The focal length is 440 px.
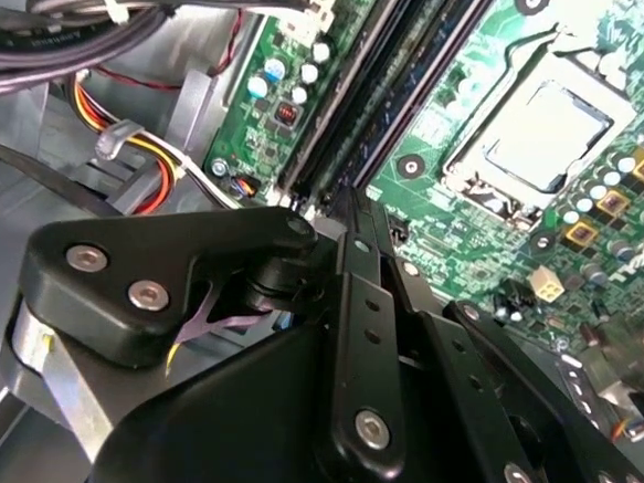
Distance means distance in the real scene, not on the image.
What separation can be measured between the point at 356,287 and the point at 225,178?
0.126 m

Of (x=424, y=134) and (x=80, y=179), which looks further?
(x=80, y=179)

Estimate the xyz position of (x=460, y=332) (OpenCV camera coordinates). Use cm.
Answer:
(3.1, 2.1, 9.9)

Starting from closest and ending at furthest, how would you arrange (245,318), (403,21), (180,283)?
(180,283), (245,318), (403,21)

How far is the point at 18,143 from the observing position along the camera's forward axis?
15.4 centimetres

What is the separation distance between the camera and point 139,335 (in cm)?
6.7

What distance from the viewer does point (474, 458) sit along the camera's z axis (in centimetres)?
6.6

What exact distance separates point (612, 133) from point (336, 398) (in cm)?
17.0

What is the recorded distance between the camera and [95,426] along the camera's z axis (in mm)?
65

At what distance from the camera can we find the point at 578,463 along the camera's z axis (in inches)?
3.11

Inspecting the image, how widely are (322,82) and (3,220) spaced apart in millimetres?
116

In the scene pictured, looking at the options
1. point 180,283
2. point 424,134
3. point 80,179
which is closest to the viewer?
point 180,283

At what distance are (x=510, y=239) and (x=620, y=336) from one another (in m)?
0.081

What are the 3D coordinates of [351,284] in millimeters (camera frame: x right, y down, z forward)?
(7, 9, 96)

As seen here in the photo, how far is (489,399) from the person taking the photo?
8.0 cm

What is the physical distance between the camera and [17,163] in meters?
0.132

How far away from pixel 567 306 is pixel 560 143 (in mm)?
97

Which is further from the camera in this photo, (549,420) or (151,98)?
(151,98)

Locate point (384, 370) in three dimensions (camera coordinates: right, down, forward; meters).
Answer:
(0.011, 0.022, 0.075)

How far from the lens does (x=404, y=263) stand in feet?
0.426

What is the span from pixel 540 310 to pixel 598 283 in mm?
31

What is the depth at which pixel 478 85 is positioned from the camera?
0.563ft

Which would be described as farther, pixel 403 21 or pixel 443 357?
pixel 403 21
